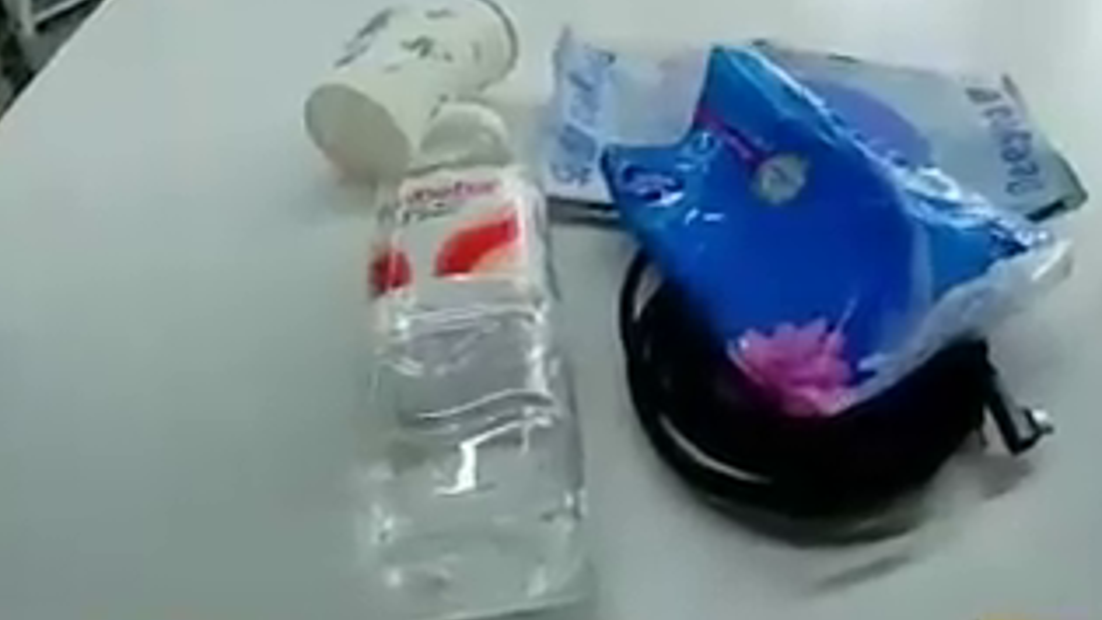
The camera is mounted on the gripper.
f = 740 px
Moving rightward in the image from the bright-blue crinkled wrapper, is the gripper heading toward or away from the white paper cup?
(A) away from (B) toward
(A) away from

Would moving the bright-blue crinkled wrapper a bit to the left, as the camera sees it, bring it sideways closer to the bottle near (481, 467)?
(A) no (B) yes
(B) yes

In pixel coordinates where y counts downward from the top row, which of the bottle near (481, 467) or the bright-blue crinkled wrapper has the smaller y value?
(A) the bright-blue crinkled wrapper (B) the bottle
(A) the bright-blue crinkled wrapper

